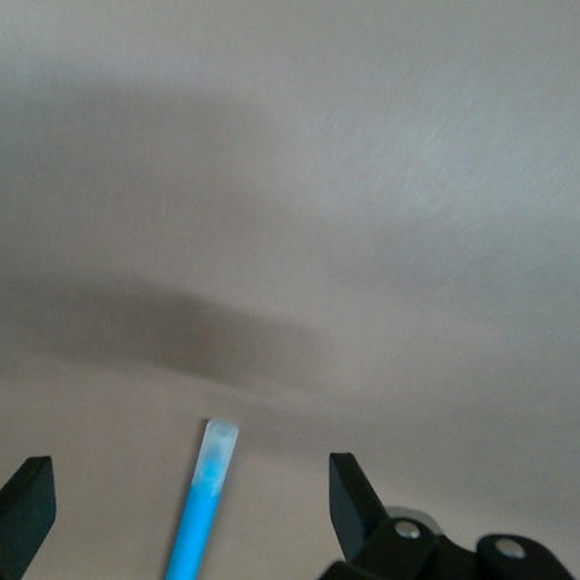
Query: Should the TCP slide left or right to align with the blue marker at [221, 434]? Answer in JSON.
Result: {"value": "right"}
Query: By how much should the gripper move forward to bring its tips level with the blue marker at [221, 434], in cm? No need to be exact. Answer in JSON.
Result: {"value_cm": 6}
